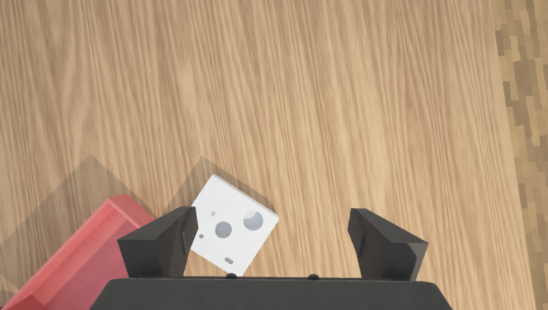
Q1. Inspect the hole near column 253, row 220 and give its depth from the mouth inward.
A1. 1.0 centimetres.

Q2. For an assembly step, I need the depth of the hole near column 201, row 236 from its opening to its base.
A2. 0.4 centimetres.

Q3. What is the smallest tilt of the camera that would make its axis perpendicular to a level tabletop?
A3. 4 deg.

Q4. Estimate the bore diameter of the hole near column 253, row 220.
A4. 2.3 centimetres.

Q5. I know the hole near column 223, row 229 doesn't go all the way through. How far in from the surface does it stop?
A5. 1.3 centimetres.

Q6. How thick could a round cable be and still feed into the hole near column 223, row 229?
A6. 2.0 centimetres.

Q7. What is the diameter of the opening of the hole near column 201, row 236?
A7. 0.5 centimetres.

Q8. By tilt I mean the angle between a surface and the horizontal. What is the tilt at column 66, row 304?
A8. 0 deg.

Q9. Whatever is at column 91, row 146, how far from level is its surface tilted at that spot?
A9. 0 deg.

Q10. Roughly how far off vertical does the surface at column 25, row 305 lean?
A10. 0 deg.

